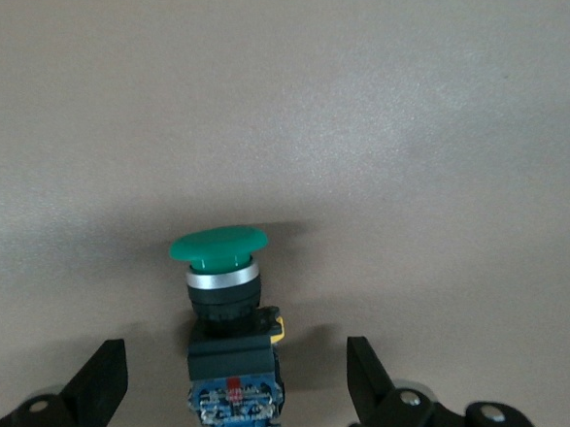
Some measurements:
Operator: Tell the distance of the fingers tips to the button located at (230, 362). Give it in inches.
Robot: 0.8 in
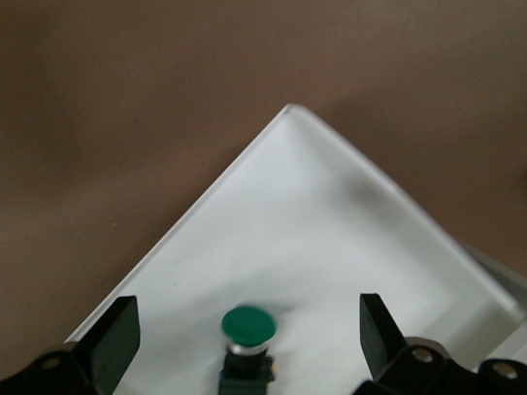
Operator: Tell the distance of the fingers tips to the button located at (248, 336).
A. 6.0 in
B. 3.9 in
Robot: A
